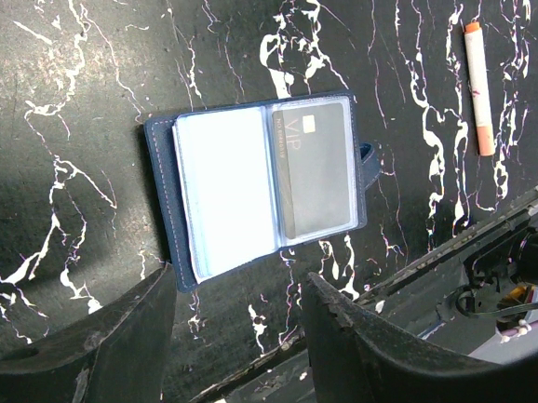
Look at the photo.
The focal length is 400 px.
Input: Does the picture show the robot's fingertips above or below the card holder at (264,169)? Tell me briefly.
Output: The robot's fingertips appear below the card holder at (264,169) in the picture.
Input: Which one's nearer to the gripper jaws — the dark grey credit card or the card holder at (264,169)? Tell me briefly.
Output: Looks like the card holder.
